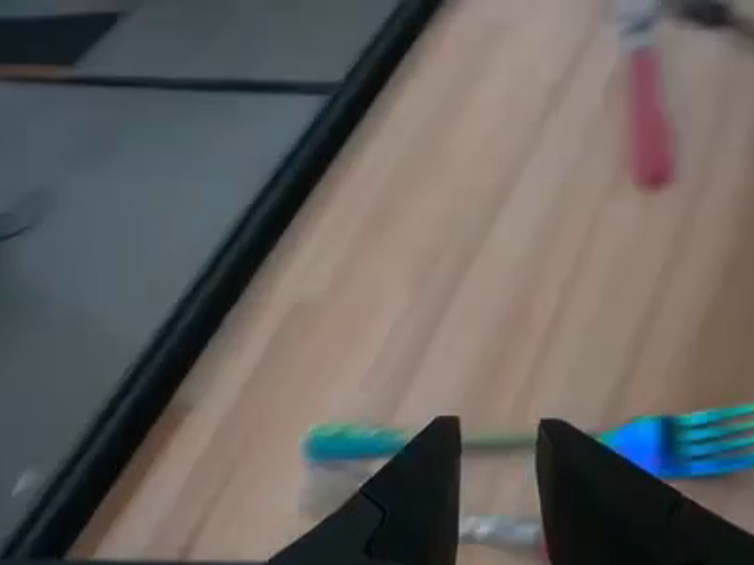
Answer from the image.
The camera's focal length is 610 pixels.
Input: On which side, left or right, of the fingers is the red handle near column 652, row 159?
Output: right
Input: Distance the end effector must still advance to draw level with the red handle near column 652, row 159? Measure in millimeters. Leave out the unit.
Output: 229
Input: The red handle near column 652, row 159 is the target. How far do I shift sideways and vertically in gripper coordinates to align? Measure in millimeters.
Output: 91 to the right, 39 up
